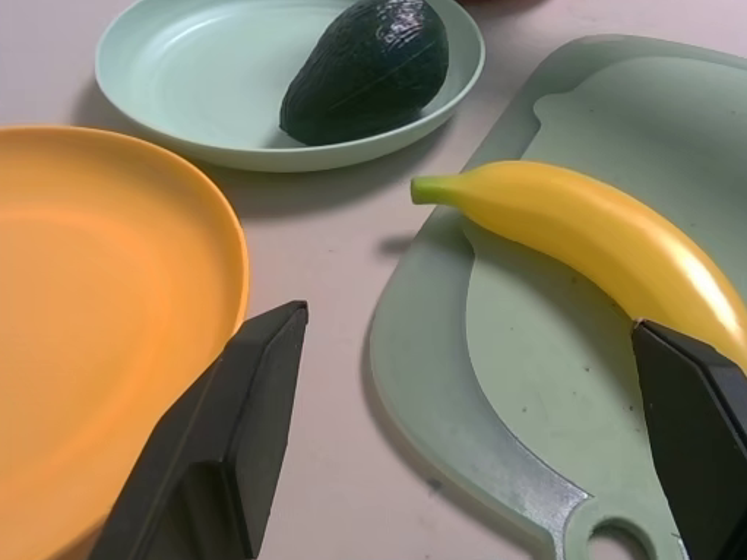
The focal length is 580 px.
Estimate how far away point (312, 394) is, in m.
0.207
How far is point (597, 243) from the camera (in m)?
0.222
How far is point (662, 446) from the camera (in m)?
0.110
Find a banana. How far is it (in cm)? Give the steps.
Position in the image: (550, 209)
Edge pixels: (602, 290), (650, 209)
Size in the image = √((650 − 602)² + (290 − 209)²) = 94 px
Real size ≈ 3.6 cm
Distance from the camera = focal length × real size / size in the image = 580 × 3.6 / 94 = 22.2 cm
